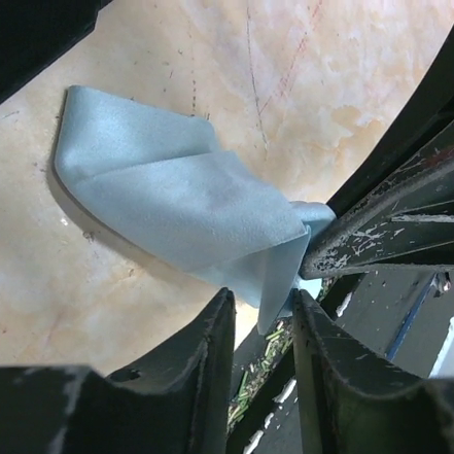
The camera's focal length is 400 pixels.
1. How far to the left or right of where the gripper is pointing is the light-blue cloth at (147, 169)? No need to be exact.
Left: 4cm
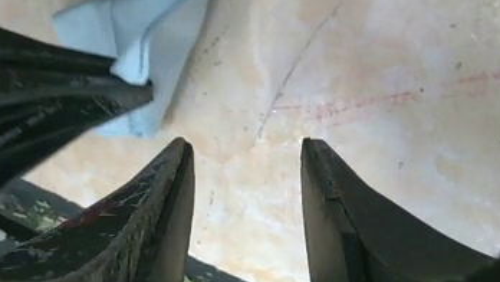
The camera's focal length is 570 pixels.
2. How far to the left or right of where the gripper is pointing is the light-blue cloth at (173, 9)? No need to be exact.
Left: 3cm
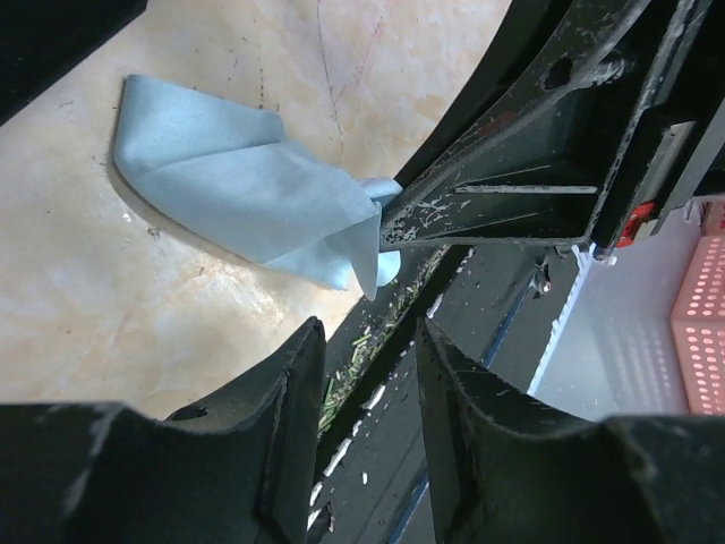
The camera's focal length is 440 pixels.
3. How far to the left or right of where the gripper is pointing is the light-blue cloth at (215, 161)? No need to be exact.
Left: 6cm
